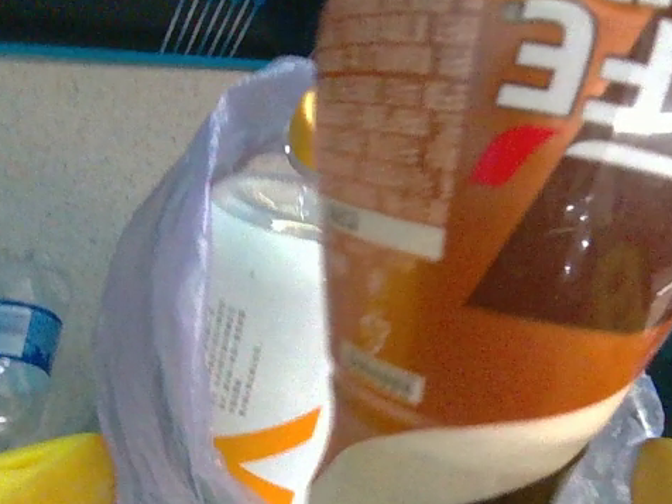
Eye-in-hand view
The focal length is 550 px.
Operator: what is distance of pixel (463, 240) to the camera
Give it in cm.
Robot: The depth is 5.5 centimetres.
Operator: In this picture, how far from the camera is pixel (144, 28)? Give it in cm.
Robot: Its depth is about 66.5 centimetres.
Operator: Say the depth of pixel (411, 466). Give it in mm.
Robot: The depth is 65 millimetres.
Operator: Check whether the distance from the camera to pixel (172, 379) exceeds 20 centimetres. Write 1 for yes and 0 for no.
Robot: 0
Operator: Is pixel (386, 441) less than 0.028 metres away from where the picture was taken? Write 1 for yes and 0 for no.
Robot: 0
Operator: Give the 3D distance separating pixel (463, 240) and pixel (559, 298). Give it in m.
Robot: Close to 0.012 metres.
